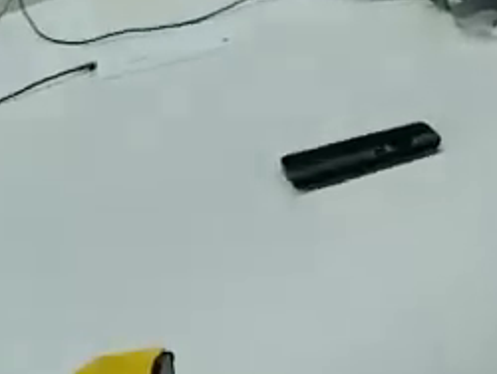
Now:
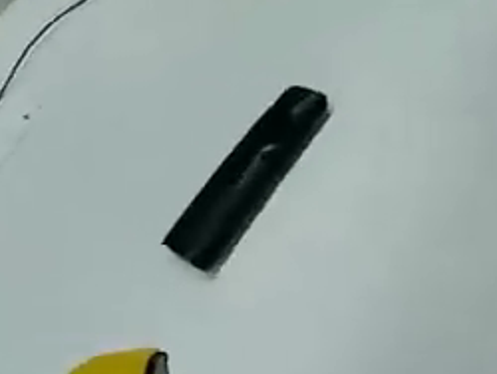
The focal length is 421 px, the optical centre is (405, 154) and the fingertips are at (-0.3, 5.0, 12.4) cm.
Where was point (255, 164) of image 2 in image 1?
[369, 152]
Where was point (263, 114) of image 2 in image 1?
[393, 128]
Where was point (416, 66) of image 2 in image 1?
out of view
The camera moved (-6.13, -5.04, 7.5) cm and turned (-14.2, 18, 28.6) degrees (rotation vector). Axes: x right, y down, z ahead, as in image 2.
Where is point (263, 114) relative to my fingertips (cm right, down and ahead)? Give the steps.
Same point in image 1: (393, 128)
Lens distortion: small
With the camera's turn undone = (393, 128) rotated by (14.2, -18, -28.6) degrees = (216, 63)
Shift in y = 63 - 114 = -51 px
Pixels from centre = 63 - 154 = -91 px
Depth = (focal length * move down - pixels from centre * move ahead) / shift = (421 * (-5.04) - (-91) * 7.5) / (-51) = (-2121.84 - (-682.5)) / (-51) = -1439.34 / (-51) = 28.2 cm
Right of the camera ~ -9.9 cm
Down from the camera ~ -2.8 cm
From the fingertips = (right, down, depth) - fingertips = (-9.9, -2.8, 28.2) - (-0.3, 5.0, 12.4) = (-9.6, -7.8, 15.8) cm
Between the fingers? no
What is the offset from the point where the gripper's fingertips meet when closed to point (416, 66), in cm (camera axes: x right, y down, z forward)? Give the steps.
Same point in image 1: out of view, so can't triangulate
Depth by eye ~ 33.6 cm
Right of the camera ~ 0.9 cm
Down from the camera ~ -7.2 cm
From the fingertips = (right, down, depth) - fingertips = (0.9, -7.2, 33.6) - (-0.3, 5.0, 12.4) = (1.2, -12.2, 21.2) cm
Between the fingers? no
